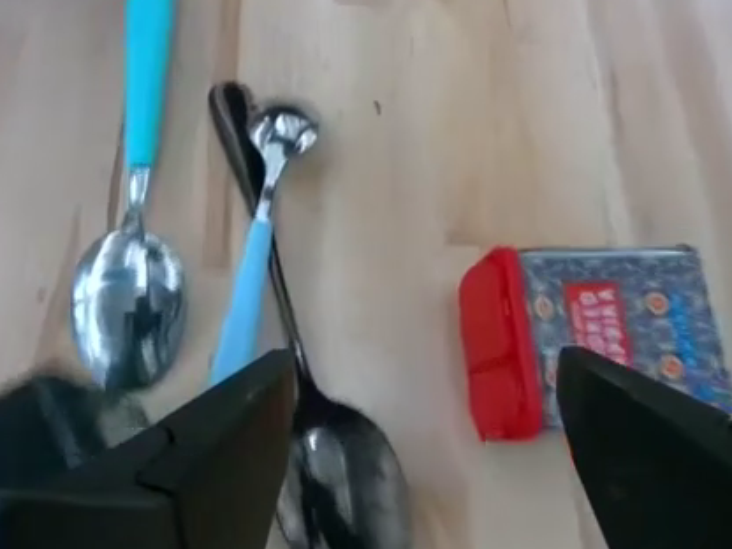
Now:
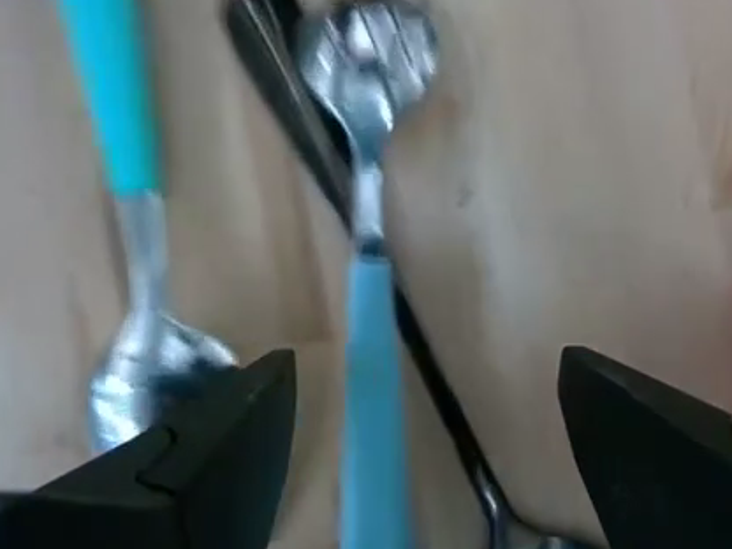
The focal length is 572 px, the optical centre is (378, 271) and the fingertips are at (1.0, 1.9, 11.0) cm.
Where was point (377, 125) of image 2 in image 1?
[278, 167]
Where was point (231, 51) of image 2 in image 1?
[208, 115]
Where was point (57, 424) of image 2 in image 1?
[42, 288]
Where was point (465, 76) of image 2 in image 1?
[330, 157]
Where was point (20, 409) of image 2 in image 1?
[19, 274]
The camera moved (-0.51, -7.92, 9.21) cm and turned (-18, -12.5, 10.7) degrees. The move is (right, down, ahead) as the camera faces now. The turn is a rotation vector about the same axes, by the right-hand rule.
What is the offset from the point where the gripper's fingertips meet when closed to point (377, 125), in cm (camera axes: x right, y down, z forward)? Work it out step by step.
In image 1: (278, 167)
Lens distortion: small
Corrected for the turn = (278, 167) rotated by (18, 12.5, -10.7) degrees = (363, -21)
Parallax in y = -21 - 125 = -146 px
Pixels from centre = -21 - 271 = -292 px
Depth = (focal length * move down - pixels from centre * move ahead) / parallax = (572 * (-7.92) - (-292) * 9.21) / (-146) = (-4530.24 - (-2689.32)) / (-146) = -1840.92 / (-146) = 12.6 cm
Right of the camera = (x - centre x) * depth / focal length = (377 - 378) * 12.6 / 572 = 0.0 cm
Down from the camera = (y - centre y) * depth / focal length = (125 - 271) * 12.6 / 572 = -3.2 cm
Offset = (right, down, depth) - fingertips = (0.0, -3.2, 12.6) - (1.0, 1.9, 11.0) = (-1.0, -5.1, 1.6) cm
If I closed now, would that point be between the fingertips? no
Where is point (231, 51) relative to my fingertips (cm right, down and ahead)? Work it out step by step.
In image 1: (208, 115)
Lens distortion: small
Corrected for the turn = (208, 115) rotated by (18, 12.5, -10.7) degrees = (278, -61)
Parallax in y = -61 - 51 = -112 px
Pixels from centre = -61 - 271 = -332 px
Depth = (focal length * move down - pixels from centre * move ahead) / parallax = (572 * (-7.92) - (-332) * 9.21) / (-112) = (-4530.24 - (-3057.72)) / (-112) = -1472.52 / (-112) = 13.1 cm
Right of the camera = (x - centre x) * depth / focal length = (231 - 378) * 13.1 / 572 = -3.4 cm
Down from the camera = (y - centre y) * depth / focal length = (51 - 271) * 13.1 / 572 = -5.0 cm
Offset = (right, down, depth) - fingertips = (-3.4, -5.0, 13.1) - (1.0, 1.9, 11.0) = (-4.4, -6.9, 2.1) cm
If I closed now, would that point be between the fingertips? no
